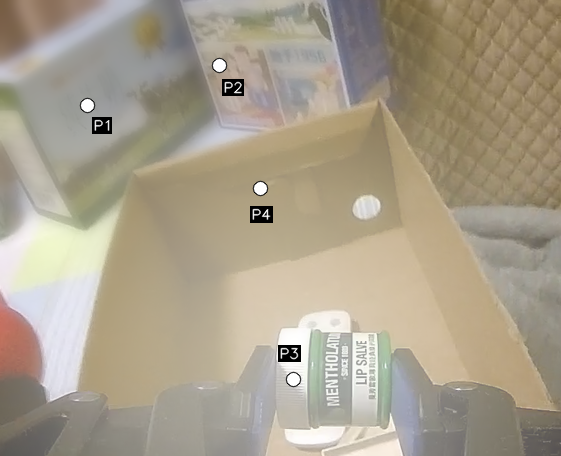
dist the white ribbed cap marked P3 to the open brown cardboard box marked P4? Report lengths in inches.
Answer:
13.5
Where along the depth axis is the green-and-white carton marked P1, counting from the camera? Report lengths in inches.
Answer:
24.6
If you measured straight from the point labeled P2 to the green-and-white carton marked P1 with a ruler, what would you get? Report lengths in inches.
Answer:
6.9
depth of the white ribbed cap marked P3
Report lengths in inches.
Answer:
5.2
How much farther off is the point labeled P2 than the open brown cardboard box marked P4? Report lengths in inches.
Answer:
8.9
